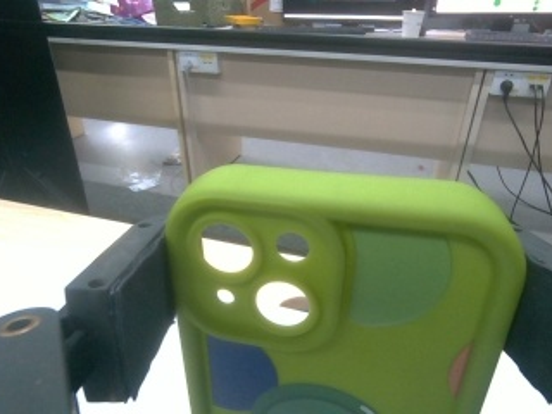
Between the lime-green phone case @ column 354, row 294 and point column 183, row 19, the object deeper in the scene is point column 183, row 19.
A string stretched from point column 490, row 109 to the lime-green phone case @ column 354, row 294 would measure 149 cm.
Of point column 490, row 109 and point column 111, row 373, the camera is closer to point column 111, row 373.
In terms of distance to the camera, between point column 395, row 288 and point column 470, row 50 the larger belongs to point column 470, row 50.
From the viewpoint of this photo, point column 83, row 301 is 7 cm away.
